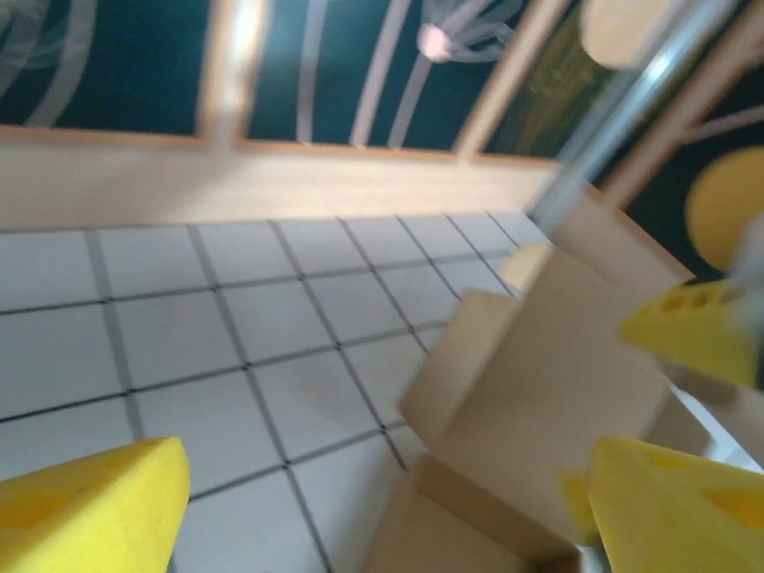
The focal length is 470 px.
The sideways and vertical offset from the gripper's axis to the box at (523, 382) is 115 mm right and 169 mm down.
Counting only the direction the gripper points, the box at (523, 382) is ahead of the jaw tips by 245 mm.
